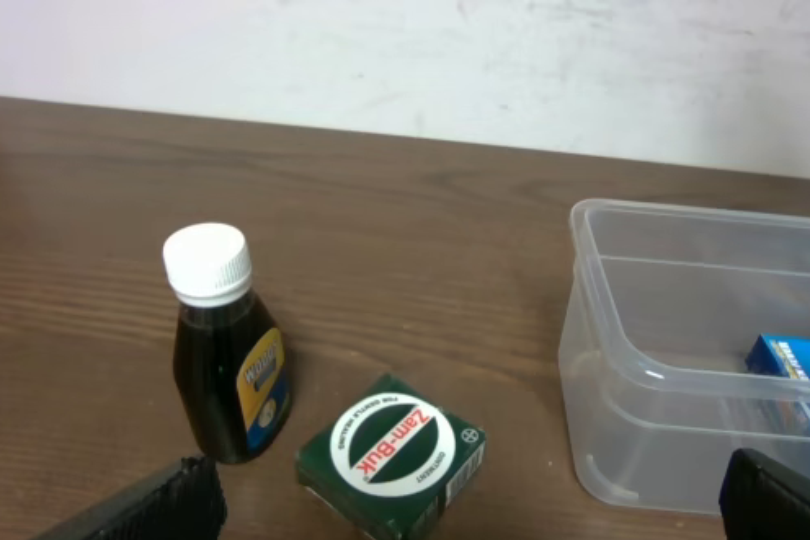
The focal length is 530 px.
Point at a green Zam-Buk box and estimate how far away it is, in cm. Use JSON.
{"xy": [387, 464], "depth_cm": 23.0}
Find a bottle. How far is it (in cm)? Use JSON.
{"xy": [229, 351], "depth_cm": 21.5}
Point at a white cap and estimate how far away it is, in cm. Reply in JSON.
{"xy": [203, 252], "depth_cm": 20.1}
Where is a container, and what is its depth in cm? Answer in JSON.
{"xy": [701, 278], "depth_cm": 30.9}
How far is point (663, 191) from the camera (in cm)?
53.2
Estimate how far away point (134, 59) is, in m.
0.55
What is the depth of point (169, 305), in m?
0.34
